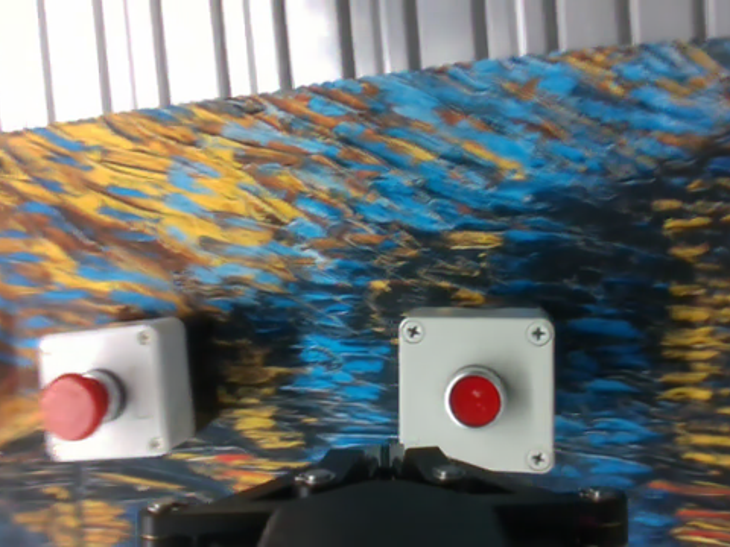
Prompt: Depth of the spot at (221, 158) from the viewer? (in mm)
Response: 434

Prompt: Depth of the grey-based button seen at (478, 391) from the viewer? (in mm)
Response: 316

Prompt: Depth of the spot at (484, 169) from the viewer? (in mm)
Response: 401

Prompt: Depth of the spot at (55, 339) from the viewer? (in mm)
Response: 388

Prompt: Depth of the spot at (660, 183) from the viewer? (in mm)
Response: 382

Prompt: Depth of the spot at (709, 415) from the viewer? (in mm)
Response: 387

